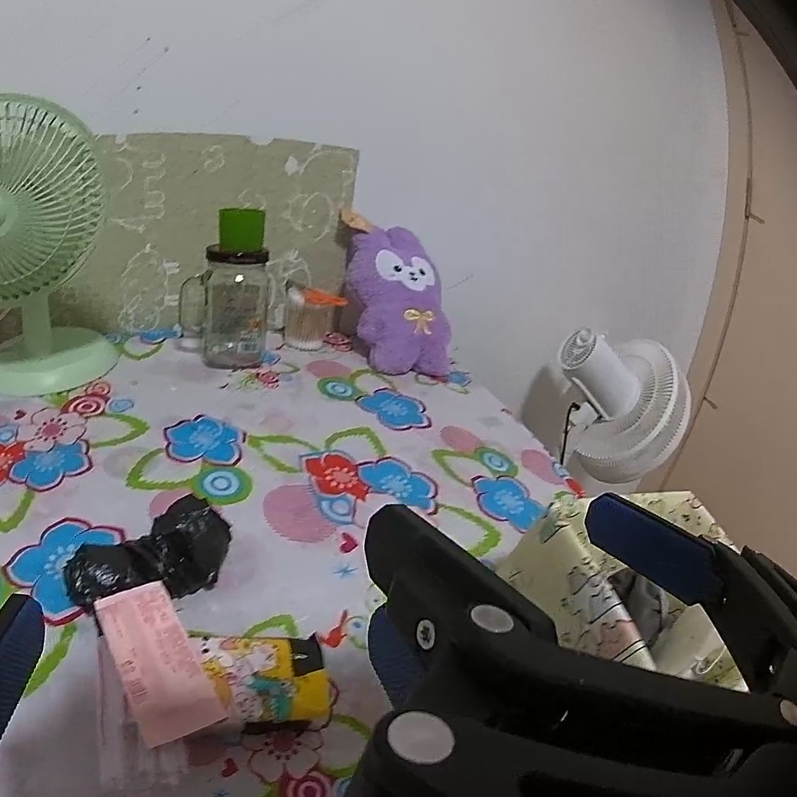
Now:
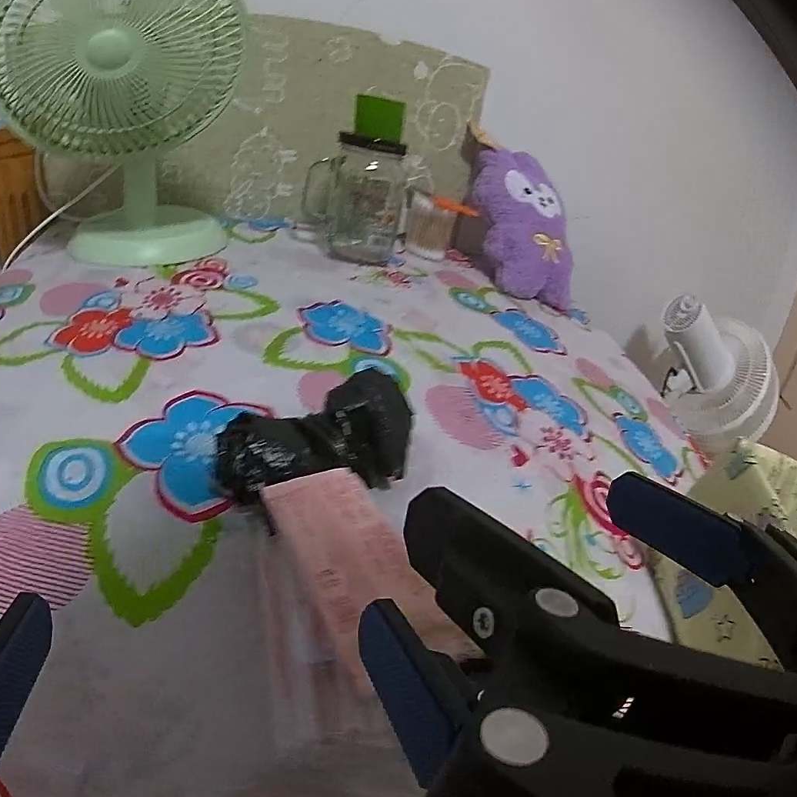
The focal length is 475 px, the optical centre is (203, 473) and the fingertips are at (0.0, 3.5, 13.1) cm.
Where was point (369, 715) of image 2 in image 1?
[159, 760]
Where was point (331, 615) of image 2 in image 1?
[129, 692]
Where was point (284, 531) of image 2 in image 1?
[105, 633]
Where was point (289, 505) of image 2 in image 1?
[110, 613]
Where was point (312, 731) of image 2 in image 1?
[122, 772]
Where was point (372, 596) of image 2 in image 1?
[158, 679]
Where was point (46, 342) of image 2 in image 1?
out of view
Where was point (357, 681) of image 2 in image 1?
[144, 737]
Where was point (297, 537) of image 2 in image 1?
[112, 638]
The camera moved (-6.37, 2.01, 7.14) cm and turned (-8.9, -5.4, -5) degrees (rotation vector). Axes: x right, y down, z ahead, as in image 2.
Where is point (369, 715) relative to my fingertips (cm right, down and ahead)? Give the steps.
Same point in image 1: (159, 760)
Lens distortion: too large to triangulate
Depth ~ 12.9 cm
Right of the camera ~ 5.2 cm
Down from the camera ~ 7.6 cm
From the fingertips = (right, down, depth) - fingertips = (5.2, 7.6, 12.9) - (0.0, 3.5, 13.1) = (5.2, 4.1, -0.2) cm
If I closed now, would that point be between the fingertips? no
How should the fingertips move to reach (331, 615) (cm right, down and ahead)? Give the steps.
Same point in image 1: (129, 692)
Lens distortion: too large to triangulate
Depth ~ 14.4 cm
Right of the camera ~ 4.1 cm
Down from the camera ~ 4.6 cm
From the fingertips = (right, down, depth) - fingertips = (4.1, 4.6, 14.4) - (0.0, 3.5, 13.1) = (4.1, 1.1, 1.3) cm
If I closed now, would that point be between the fingertips? maybe
